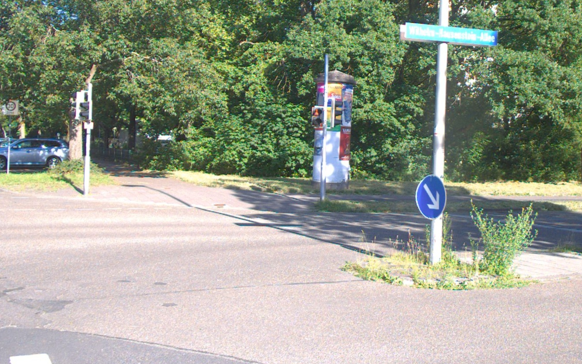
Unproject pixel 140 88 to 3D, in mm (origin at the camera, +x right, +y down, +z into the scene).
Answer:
(-5543, -3290, 26682)

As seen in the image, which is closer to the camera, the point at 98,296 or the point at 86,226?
the point at 98,296

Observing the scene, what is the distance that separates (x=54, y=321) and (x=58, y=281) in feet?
6.37

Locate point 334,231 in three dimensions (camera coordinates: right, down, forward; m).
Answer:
(0.87, 0.95, 14.28)

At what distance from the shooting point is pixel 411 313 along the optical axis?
7.10 meters

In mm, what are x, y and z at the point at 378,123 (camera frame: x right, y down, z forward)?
(4028, -2540, 32381)

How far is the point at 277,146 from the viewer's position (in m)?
33.3

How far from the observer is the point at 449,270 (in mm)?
9317

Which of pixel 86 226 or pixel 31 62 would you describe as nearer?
pixel 86 226

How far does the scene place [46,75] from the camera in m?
24.6

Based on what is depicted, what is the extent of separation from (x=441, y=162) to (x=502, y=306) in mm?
26926

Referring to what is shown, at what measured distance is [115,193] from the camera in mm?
22812

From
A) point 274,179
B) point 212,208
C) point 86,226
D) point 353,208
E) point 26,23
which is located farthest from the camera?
point 274,179

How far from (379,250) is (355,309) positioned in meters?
4.56

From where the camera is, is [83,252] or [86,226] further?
[86,226]

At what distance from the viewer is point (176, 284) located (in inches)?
322

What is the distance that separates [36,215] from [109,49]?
12394mm

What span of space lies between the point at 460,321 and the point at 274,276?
9.11 ft

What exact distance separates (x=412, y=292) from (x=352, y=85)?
62.1ft

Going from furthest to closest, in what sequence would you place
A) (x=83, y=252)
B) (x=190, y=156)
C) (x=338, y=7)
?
(x=190, y=156) → (x=338, y=7) → (x=83, y=252)

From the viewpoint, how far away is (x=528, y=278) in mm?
9282

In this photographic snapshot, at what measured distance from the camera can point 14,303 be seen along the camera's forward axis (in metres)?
7.07

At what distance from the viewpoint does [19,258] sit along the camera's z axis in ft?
31.5
